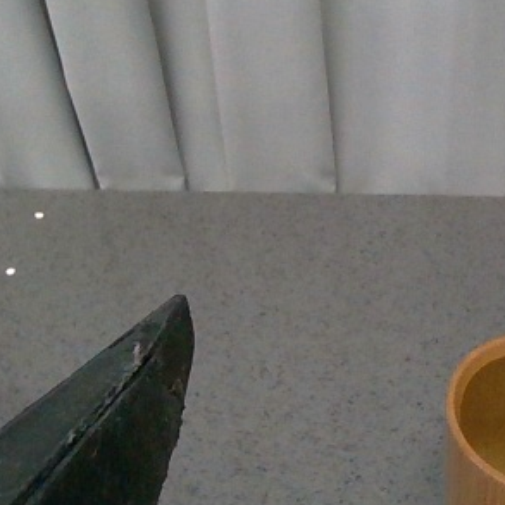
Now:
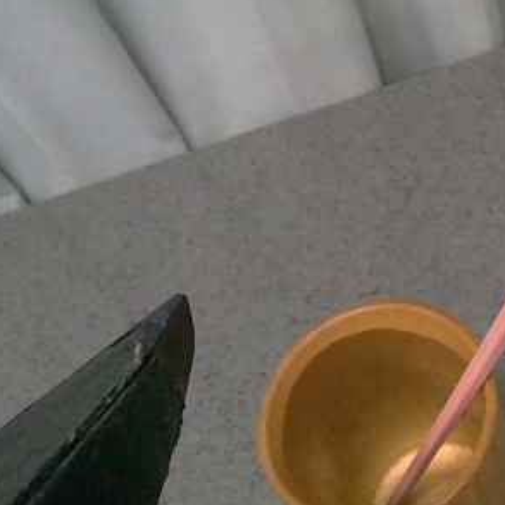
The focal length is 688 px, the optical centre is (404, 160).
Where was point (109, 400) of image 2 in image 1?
on the gripper
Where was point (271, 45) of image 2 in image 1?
[446, 128]
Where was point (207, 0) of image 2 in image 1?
[411, 74]
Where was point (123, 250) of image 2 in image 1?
[265, 253]
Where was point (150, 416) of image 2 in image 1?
on the gripper
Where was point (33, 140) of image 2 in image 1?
[222, 137]
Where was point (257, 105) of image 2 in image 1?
[409, 175]
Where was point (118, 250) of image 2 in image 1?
[260, 251]
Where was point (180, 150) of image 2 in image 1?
[330, 190]
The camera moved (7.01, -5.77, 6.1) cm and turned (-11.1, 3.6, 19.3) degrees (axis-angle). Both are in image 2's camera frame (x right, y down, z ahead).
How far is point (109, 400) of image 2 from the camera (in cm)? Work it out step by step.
In image 1: it moves with the camera, so can't triangulate
Depth ≈ 7.6 cm
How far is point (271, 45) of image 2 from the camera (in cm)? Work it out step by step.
In image 1: (446, 128)
Lens distortion: small
With the camera's turn undone = (446, 128) rotated by (11.1, -3.6, -19.3) degrees = (368, -11)
Disparity in x = 368 − 271 = 97 px
Pixels from centre = 368 − 404 = -36 px
Depth = (focal length × move right − pixels from centre × move ahead) / disparity = (688 × 7.01 − (-36) × 6.1) / 97 = (4822.88 − (-219.6)) / 97 = 5042.48 / 97 = 52.0 cm
